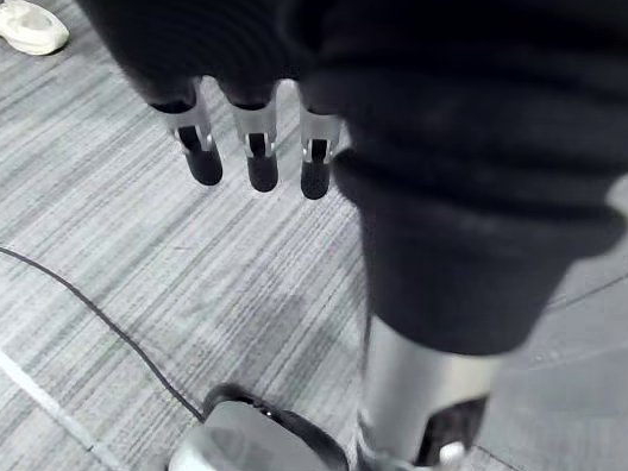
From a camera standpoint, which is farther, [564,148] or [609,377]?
[609,377]

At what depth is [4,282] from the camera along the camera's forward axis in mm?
503

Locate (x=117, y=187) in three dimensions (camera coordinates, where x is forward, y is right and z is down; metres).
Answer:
(0.583, -0.321, -0.078)

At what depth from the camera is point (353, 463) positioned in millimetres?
417

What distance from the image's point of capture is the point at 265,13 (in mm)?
54

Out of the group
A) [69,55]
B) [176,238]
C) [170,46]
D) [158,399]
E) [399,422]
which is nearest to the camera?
[170,46]

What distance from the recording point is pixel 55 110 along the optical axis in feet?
2.152

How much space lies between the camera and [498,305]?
2.82 inches

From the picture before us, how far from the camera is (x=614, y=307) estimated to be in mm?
128

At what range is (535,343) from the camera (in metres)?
0.174

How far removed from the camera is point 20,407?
0.436 m

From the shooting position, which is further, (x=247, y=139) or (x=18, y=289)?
(x=18, y=289)

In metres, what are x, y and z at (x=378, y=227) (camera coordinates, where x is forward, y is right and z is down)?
(0.066, 0.012, -0.001)

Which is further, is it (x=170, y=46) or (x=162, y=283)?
(x=162, y=283)

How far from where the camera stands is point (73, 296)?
0.499 m

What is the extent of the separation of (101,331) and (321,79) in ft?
1.739

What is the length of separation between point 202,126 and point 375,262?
0.356ft

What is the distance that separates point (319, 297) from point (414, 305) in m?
0.443

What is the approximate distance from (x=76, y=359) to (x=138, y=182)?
281 millimetres

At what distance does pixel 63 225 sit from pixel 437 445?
612 millimetres

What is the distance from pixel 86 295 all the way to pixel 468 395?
0.545m

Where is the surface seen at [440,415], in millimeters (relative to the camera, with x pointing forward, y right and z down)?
(98, 35, 50)

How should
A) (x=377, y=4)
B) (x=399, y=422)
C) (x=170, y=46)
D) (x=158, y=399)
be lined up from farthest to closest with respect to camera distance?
(x=158, y=399) → (x=399, y=422) → (x=170, y=46) → (x=377, y=4)
